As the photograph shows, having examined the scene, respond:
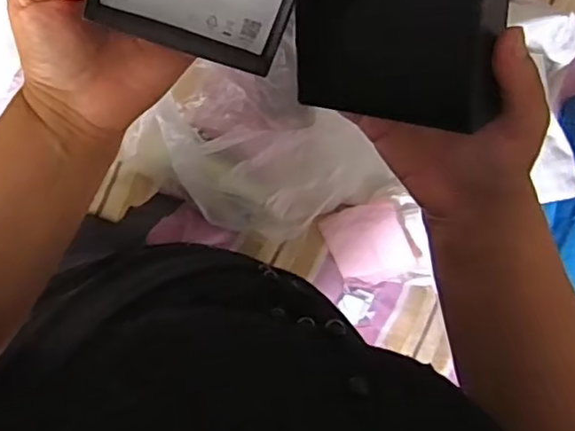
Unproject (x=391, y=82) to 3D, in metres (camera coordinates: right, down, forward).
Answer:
(0.051, -0.068, 0.300)

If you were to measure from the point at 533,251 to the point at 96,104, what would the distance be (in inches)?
10.08

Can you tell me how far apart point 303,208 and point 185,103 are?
0.672ft

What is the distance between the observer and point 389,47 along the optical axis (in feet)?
0.969

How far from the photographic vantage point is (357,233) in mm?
837

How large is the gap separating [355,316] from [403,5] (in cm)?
63.6

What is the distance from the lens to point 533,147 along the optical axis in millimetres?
310

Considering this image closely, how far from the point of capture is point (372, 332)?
2.914 ft

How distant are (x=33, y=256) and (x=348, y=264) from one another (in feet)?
1.904

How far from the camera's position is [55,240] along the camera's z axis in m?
0.321

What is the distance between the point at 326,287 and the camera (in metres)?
0.862

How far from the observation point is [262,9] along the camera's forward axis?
30.2cm

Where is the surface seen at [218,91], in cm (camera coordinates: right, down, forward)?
(-8.8, -15.6, 72.9)

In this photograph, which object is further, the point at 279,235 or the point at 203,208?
the point at 279,235

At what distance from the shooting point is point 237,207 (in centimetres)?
70.2

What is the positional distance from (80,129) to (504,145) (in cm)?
21.9

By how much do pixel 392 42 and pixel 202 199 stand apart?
0.421 m

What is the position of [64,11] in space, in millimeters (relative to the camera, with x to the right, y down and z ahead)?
(-114, -103, 283)

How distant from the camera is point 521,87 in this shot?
281 millimetres
